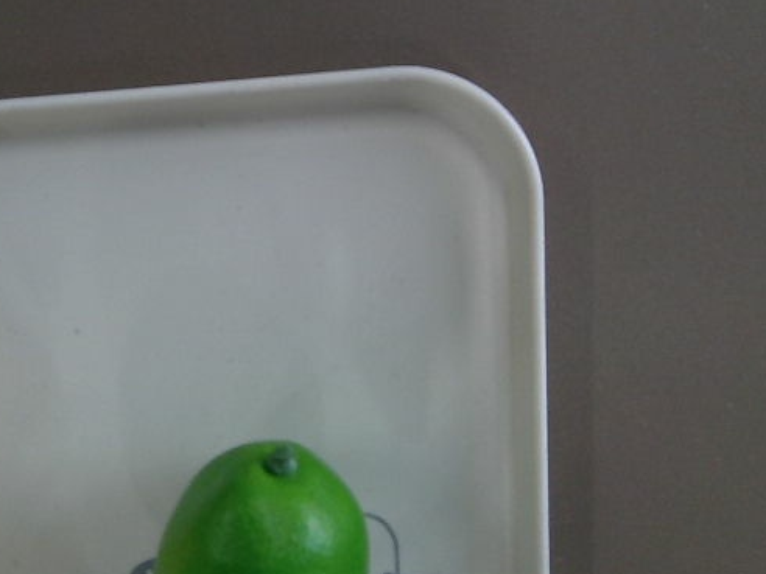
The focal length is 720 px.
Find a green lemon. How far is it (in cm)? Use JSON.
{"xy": [262, 535], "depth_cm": 15.9}
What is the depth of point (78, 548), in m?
0.211
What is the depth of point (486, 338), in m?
0.193
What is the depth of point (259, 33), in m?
0.185
